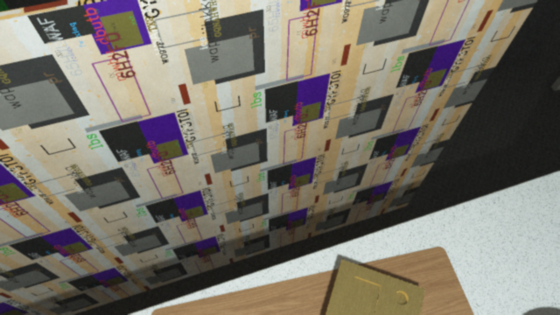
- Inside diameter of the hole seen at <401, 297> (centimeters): 2.4
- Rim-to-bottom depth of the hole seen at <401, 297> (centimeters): 1.0
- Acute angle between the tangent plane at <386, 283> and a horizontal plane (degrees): 0
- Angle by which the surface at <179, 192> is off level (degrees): 90
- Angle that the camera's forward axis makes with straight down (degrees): 32
